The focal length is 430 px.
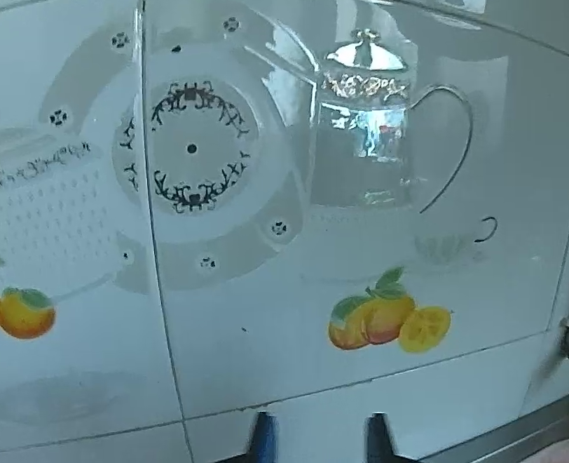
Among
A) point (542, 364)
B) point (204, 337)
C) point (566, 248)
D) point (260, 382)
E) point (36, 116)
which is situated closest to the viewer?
point (36, 116)

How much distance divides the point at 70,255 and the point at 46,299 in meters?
0.028

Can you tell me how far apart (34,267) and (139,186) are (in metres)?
0.070

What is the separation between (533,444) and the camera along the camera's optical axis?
0.360 metres

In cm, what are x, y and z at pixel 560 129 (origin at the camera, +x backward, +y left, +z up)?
(-28.4, -21.2, 9.1)

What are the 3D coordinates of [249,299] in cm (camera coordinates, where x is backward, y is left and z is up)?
(-24.3, 2.0, -3.8)

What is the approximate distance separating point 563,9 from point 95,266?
1.211ft

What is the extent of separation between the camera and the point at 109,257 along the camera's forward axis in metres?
0.211

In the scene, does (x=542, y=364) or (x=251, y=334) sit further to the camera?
(x=542, y=364)

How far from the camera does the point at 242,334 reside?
0.811 feet

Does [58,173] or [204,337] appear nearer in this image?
[58,173]

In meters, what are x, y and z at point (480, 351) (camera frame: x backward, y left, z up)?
(-0.321, -0.163, -0.095)

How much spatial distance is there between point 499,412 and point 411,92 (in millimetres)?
319

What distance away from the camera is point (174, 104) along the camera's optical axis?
0.663 feet

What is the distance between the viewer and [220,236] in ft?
0.747

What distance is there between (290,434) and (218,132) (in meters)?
0.207

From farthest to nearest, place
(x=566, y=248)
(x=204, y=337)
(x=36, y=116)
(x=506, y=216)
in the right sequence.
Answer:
(x=566, y=248) > (x=506, y=216) > (x=204, y=337) > (x=36, y=116)

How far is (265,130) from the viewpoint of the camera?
0.722ft

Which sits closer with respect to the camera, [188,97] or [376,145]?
[188,97]

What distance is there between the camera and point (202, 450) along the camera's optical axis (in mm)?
260

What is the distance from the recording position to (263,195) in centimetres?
22.9

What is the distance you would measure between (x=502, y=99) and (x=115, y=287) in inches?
10.58

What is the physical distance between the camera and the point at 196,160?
21.3 cm
